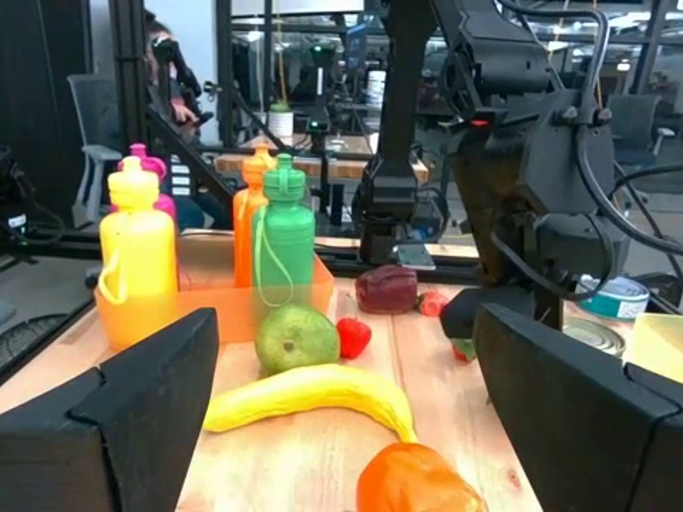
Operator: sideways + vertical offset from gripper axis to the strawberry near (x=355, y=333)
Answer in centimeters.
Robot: To line the gripper up with the strawberry near (x=355, y=333) in its own frame, it should move 3.2 cm to the right and 19.7 cm down.
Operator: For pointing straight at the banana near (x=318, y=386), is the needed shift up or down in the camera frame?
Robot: To point straight at the banana near (x=318, y=386), the robot's hand shifts in its camera picture down.
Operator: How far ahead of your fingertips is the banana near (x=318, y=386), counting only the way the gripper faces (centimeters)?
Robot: Looking down the gripper's axis, the fingertips are behind the banana near (x=318, y=386) by 23.6 cm.
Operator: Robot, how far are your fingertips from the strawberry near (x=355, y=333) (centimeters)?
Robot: The strawberry near (x=355, y=333) lies roughly 38.8 cm from the fingertips.
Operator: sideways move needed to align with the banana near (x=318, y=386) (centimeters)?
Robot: The left-right offset of the banana near (x=318, y=386) with respect to the end effector is 0.8 cm to the left.
